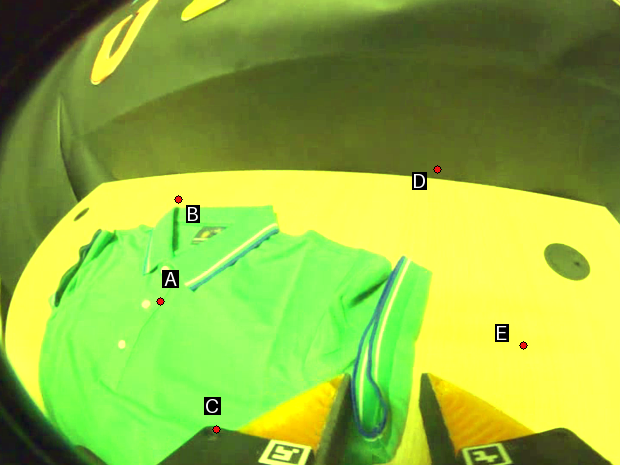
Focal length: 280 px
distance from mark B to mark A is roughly 24 centimeters
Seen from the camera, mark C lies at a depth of 7 centimeters.
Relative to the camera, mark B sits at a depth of 40 centimeters.
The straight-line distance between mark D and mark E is 26 centimeters.
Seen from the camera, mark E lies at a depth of 13 centimeters.
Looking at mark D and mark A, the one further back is mark D.
